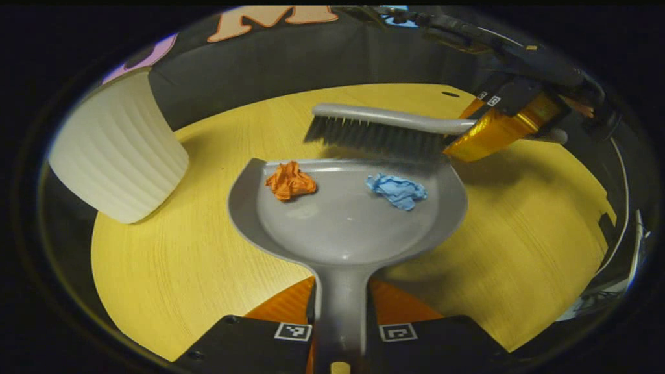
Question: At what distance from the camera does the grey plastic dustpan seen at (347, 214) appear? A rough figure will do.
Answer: 188 mm

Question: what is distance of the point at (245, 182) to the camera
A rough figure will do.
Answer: 195 mm

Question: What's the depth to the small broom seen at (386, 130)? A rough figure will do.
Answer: 195 mm

